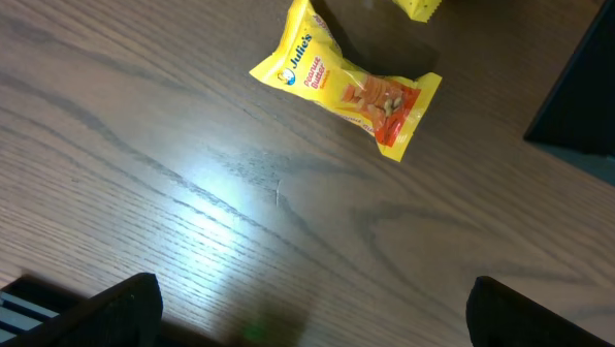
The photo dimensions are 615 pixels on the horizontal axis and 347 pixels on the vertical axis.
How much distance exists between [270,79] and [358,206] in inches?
4.68

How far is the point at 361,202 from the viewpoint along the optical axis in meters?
0.269

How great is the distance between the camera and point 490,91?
0.253m

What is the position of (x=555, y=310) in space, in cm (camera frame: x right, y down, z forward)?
(21.8, 12.0, 28.8)

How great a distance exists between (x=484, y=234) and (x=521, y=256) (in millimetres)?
39

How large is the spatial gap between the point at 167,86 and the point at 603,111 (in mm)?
293

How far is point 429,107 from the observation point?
255mm

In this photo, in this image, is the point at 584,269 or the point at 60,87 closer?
the point at 60,87

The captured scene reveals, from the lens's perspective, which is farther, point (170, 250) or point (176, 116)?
point (170, 250)

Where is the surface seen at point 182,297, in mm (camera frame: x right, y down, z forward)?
(-106, 106, 284)

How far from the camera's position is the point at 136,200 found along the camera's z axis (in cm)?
26.8

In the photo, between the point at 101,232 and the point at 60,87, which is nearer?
the point at 60,87

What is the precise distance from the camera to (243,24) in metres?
0.244

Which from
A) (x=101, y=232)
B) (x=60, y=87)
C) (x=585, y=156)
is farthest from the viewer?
(x=101, y=232)

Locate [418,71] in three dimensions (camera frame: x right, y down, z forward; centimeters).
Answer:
(8.3, -7.6, 25.0)

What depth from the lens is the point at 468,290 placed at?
28.4 centimetres

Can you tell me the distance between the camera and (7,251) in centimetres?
27.6

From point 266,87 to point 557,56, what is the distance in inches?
8.70

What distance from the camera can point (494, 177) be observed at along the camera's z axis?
10.45 inches

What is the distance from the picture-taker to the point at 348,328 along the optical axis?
0.953ft

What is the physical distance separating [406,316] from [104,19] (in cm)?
33.5

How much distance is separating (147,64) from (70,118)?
2.89 inches

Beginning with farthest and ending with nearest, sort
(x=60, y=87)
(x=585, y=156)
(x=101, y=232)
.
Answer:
(x=101, y=232) > (x=60, y=87) > (x=585, y=156)
